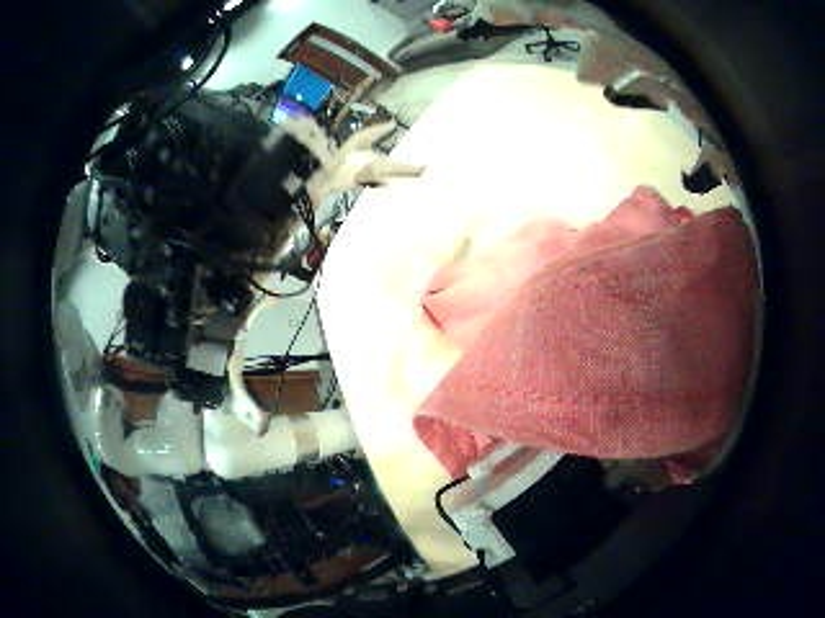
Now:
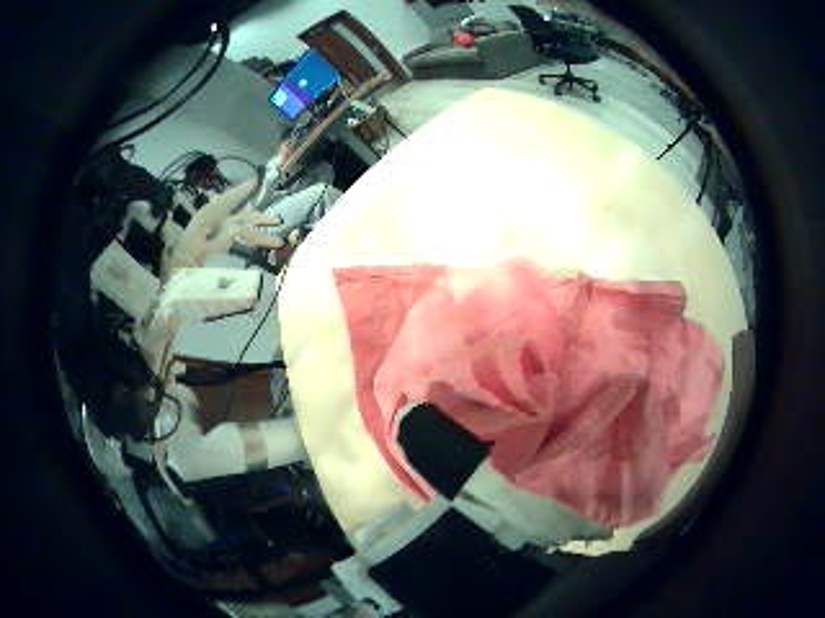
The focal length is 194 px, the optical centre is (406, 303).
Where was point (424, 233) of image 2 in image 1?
[450, 203]
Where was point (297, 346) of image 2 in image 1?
[342, 338]
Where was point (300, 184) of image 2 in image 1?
hidden
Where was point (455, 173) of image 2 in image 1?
[468, 145]
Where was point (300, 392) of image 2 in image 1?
[348, 378]
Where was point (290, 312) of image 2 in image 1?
[331, 306]
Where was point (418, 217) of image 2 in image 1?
[442, 190]
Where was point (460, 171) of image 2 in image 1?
[473, 141]
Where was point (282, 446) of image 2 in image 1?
[333, 434]
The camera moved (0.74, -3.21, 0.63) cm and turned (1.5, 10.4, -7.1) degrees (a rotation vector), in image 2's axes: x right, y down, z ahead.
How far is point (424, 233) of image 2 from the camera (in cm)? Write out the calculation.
Match in image 1: (450, 203)
Lens distortion: too large to triangulate
Depth by eye ≈ 25.8 cm
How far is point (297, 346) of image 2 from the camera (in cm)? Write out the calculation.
Match in image 1: (342, 338)
Lens distortion: too large to triangulate
Depth by eye ≈ 36.1 cm
